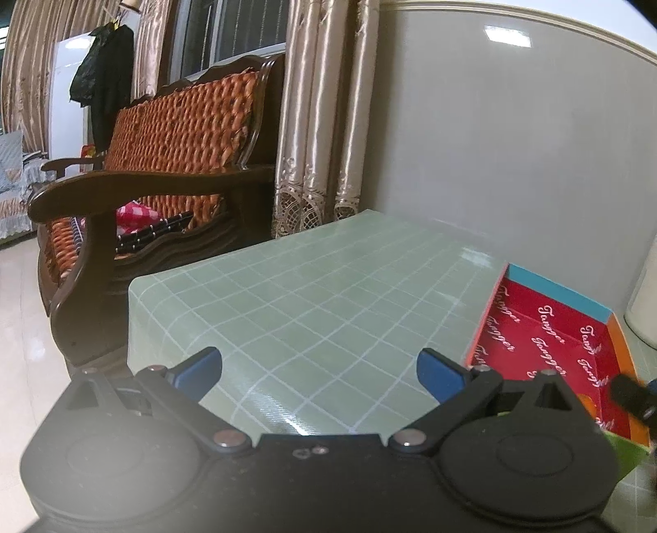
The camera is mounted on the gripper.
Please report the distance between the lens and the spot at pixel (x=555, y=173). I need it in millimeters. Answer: 440
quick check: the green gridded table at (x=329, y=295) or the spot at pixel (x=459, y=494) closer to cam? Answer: spot at pixel (x=459, y=494)
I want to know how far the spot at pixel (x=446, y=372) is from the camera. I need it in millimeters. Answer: 110
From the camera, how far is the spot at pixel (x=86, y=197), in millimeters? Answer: 404
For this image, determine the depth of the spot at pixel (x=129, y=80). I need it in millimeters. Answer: 1372
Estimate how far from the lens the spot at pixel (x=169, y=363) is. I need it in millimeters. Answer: 255
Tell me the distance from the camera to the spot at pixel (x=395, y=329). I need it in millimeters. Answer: 288
